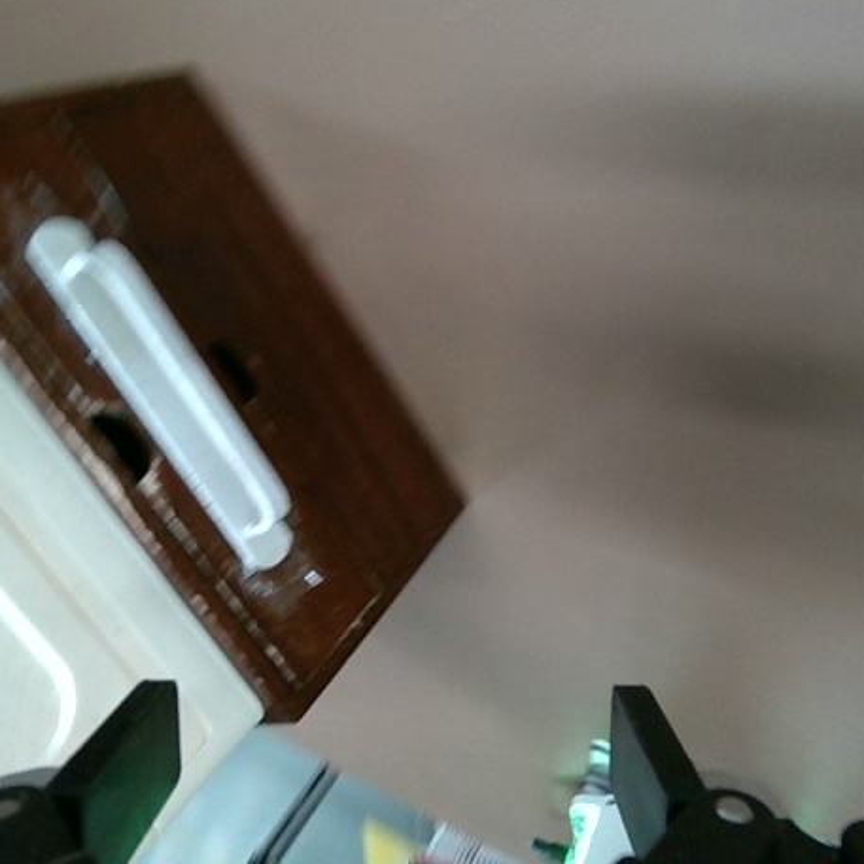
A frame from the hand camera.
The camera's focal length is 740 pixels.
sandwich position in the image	not found
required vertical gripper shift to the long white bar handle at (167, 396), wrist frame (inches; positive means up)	1.1
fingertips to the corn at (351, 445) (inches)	not found
